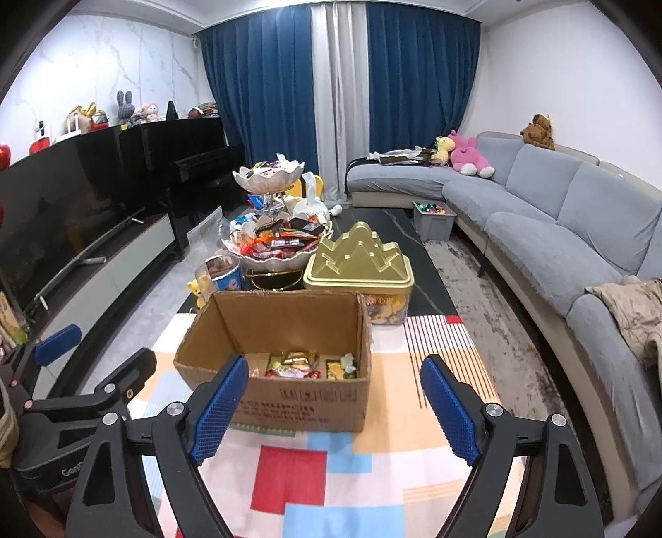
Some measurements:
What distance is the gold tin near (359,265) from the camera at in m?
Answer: 0.450
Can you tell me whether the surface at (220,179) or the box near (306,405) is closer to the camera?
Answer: box near (306,405)
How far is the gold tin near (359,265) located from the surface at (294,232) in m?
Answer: 0.229
